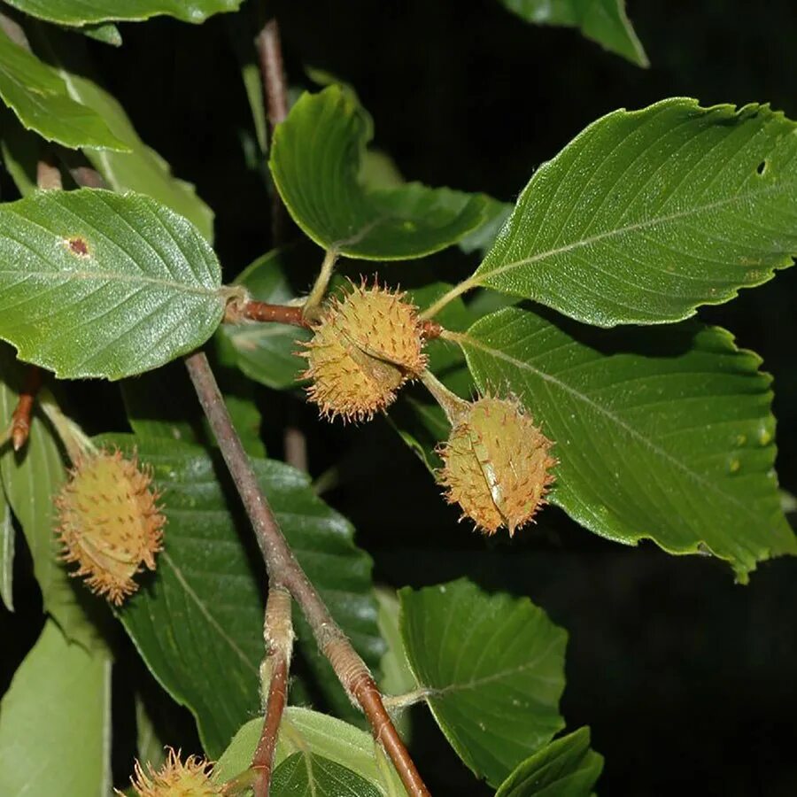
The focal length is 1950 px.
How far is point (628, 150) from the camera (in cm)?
29.1
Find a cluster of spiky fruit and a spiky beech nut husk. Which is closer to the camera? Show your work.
Cluster of spiky fruit: pixel (479, 431), depth ≈ 28.0 cm
Spiky beech nut husk: pixel (110, 522), depth ≈ 30.8 cm
Depths: 28.0 < 30.8
Answer: cluster of spiky fruit
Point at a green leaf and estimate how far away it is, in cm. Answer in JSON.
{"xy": [229, 584], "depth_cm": 33.6}
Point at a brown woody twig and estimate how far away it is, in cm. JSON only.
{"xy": [264, 313], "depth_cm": 30.0}
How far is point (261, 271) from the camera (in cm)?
38.0
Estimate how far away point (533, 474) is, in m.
0.28
